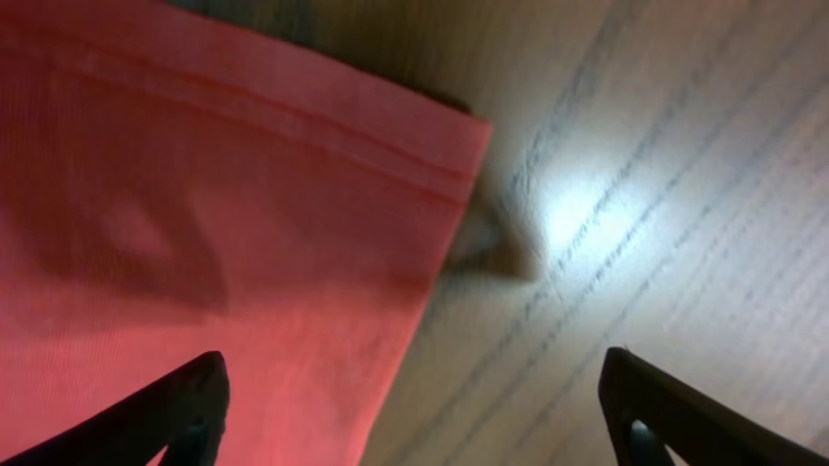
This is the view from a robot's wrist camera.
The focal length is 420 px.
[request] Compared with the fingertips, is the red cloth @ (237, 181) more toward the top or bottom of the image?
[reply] top
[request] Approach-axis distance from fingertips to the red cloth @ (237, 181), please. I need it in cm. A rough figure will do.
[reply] 2 centimeters
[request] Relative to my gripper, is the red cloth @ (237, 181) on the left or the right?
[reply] left
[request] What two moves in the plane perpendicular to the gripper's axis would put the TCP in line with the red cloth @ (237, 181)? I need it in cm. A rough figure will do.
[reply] left by 4 centimeters, up by 4 centimeters
